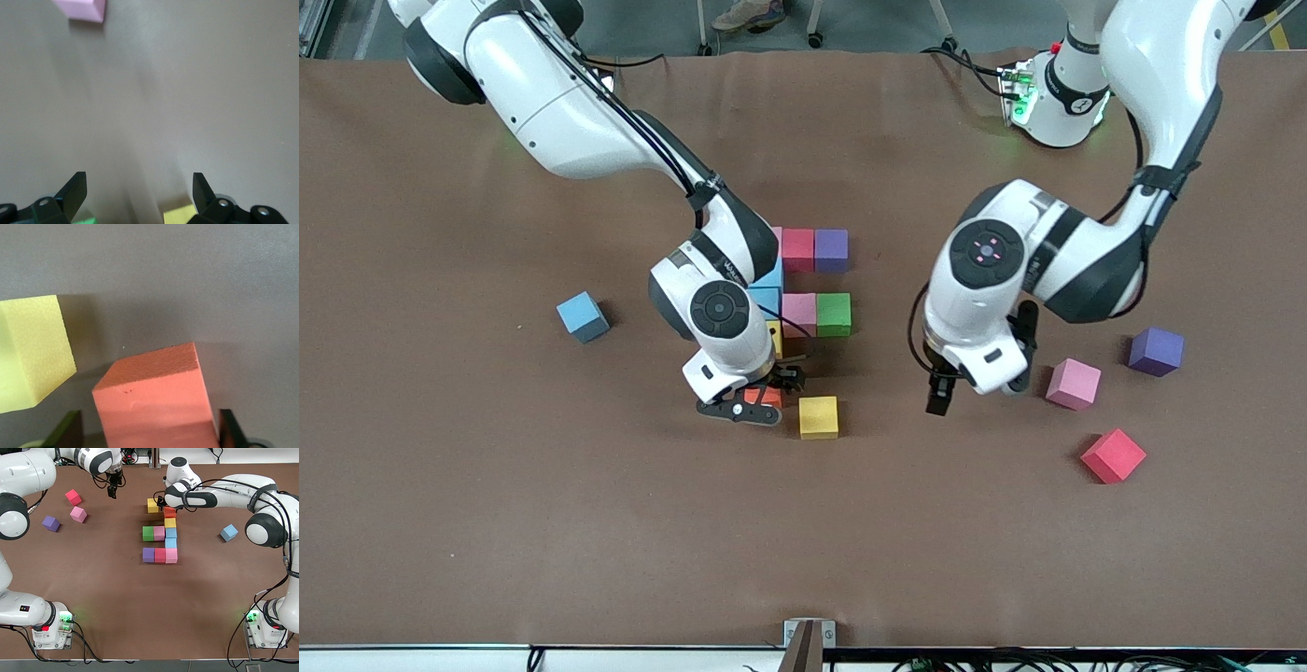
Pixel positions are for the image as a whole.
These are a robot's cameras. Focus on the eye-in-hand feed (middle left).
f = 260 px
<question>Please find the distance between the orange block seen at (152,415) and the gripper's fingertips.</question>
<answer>Approximately 2.8 cm</answer>
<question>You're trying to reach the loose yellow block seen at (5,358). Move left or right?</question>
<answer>Left</answer>
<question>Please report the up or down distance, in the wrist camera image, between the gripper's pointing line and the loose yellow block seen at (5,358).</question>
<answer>4.3 cm up</answer>
